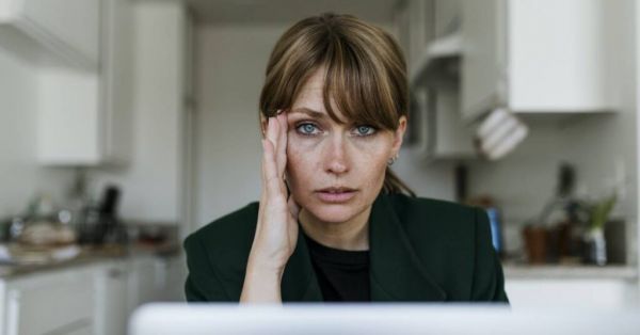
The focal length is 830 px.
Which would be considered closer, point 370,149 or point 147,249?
point 370,149

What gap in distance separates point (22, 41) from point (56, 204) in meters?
1.37

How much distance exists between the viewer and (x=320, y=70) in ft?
3.93

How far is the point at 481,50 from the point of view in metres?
3.22

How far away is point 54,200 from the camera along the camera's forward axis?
459 centimetres

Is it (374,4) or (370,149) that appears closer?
(370,149)

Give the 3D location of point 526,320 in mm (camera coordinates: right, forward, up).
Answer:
(122, 495, -91)

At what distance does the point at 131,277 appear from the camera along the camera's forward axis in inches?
166

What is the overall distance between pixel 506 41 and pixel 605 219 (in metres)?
0.69

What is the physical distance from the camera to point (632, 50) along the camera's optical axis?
2625 mm

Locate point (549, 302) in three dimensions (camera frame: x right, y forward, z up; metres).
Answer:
(0.70, 2.56, -0.41)

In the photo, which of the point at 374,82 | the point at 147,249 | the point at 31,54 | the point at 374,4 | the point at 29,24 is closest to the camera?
the point at 374,82

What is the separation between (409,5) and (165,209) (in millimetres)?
2033

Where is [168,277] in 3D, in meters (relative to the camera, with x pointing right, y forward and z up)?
(-0.94, 5.17, -0.68)

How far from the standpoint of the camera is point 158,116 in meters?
5.43

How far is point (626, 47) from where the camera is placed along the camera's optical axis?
8.78 feet

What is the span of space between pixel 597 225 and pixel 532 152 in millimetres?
1506

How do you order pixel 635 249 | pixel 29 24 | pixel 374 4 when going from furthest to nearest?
pixel 374 4 → pixel 29 24 → pixel 635 249

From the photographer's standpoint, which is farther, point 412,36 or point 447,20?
point 412,36

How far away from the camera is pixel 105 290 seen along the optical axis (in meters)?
3.63

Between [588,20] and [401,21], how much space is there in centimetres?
284

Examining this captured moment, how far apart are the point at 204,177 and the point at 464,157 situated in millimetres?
2123

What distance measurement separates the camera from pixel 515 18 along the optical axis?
286 centimetres
